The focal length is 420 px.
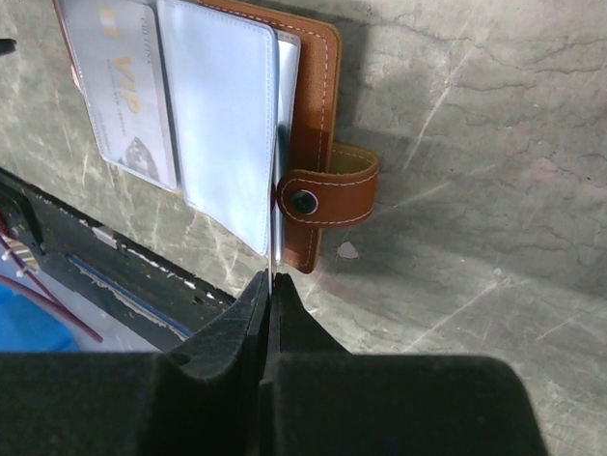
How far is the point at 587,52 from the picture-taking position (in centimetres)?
10.0

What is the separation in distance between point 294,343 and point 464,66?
8.9cm

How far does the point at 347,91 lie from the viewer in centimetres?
14.0

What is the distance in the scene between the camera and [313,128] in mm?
142

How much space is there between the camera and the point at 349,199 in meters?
0.141

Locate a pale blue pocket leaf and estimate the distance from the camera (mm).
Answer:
(225, 112), 159 mm

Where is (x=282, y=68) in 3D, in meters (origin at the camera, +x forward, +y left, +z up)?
(0.134, 0.007, 0.051)

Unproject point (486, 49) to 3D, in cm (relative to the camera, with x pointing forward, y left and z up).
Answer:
(11.1, -4.8, 4.7)

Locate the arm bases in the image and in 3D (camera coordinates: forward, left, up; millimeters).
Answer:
(95, 257), at (353, 179, -25)

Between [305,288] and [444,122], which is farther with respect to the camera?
[305,288]

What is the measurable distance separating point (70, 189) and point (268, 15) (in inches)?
9.78

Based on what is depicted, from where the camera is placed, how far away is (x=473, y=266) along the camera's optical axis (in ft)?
0.490

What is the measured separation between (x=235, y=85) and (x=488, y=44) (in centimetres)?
8.2

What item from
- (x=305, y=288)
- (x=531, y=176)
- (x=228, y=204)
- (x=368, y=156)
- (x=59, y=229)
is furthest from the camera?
(x=59, y=229)

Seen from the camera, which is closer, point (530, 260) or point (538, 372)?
point (530, 260)

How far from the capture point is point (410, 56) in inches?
4.83

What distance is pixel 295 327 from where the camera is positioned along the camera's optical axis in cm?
9.1

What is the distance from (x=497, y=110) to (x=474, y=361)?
0.103 metres

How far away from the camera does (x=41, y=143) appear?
297 millimetres
